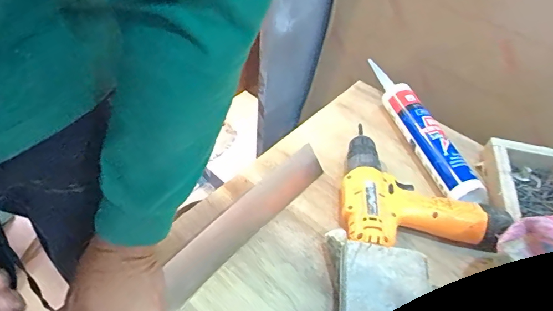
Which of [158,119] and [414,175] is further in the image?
[414,175]

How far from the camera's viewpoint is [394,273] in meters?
0.434

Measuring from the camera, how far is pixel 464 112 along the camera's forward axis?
74.9cm

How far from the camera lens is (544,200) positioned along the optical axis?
1.824ft

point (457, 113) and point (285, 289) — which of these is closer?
point (285, 289)

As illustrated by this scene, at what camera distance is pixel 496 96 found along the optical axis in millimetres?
699

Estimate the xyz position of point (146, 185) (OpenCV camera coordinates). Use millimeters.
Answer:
(-105, 24, 337)

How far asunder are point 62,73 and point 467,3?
0.630 meters

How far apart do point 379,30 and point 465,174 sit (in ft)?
1.108

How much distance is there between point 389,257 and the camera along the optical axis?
447mm

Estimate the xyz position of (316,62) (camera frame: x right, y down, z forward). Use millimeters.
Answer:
(82, -191, 862)

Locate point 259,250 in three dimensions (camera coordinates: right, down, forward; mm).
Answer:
(-21, 115, 504)

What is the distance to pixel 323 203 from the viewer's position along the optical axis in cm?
56.2

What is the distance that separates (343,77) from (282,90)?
13.8 cm

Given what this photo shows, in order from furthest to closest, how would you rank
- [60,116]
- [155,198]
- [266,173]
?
[266,173] → [60,116] → [155,198]

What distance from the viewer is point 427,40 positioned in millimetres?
756

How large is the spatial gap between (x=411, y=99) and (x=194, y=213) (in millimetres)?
369

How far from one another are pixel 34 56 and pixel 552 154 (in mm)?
641

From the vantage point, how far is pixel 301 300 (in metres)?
0.463

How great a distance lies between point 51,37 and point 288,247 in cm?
33.4

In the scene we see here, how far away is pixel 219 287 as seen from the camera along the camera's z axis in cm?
47.0

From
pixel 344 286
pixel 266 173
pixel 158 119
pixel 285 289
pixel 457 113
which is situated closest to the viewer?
pixel 158 119

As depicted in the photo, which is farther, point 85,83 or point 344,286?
point 344,286
